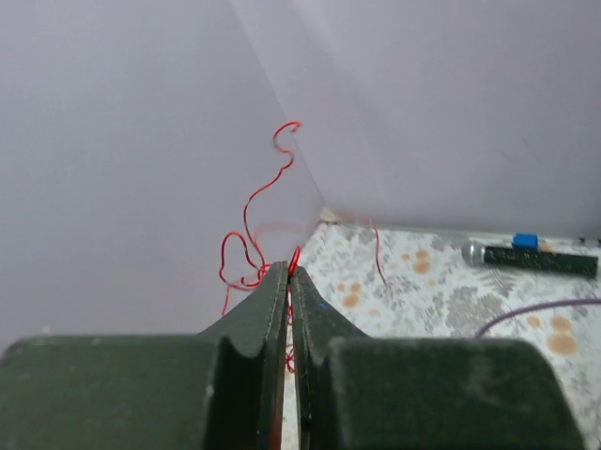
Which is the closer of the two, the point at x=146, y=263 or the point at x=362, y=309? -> The point at x=146, y=263.
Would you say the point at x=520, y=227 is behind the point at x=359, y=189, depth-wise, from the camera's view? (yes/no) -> No.
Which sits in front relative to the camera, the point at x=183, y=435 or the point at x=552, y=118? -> The point at x=183, y=435.
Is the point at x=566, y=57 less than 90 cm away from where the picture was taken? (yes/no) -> Yes.
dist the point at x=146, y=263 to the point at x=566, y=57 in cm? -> 79.5 cm.
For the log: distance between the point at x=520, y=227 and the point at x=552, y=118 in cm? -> 27.5 cm.
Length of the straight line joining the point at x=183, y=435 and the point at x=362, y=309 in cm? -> 83.5 cm.
